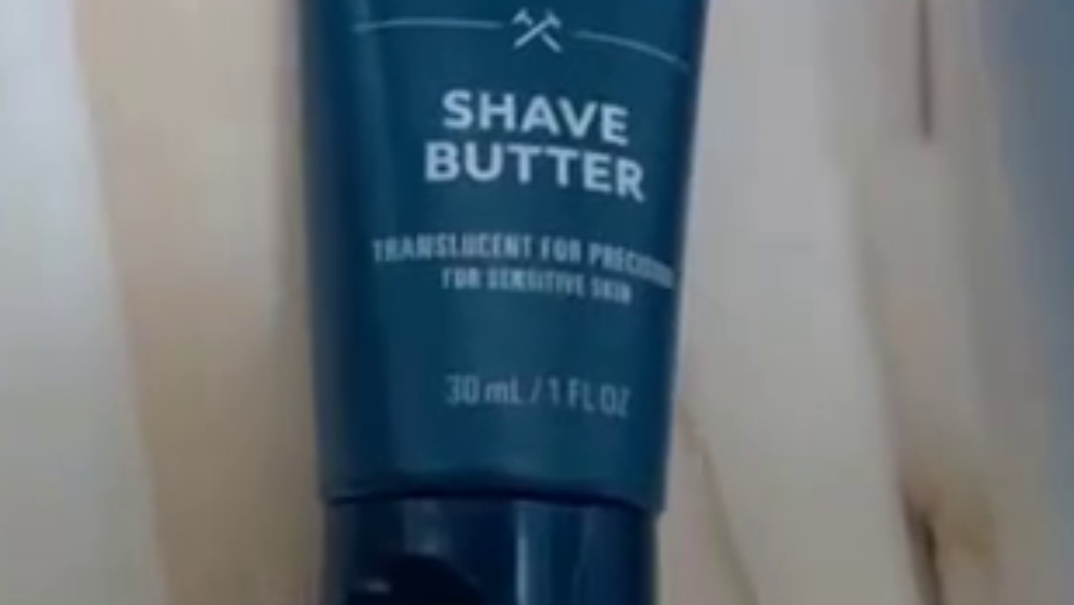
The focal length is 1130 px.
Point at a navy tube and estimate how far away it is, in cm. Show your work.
Pixel: (481, 227)
Opposite edges: (314, 290), (676, 290)
Apparent size = 676 - 314 = 362 px
Real size ≈ 3.2 cm
Depth = focal length * real size / apparent size = 1130 * 3.2 / 362 = 10.0 cm
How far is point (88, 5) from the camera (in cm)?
10.7
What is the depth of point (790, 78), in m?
0.116
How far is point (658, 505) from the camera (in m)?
0.098
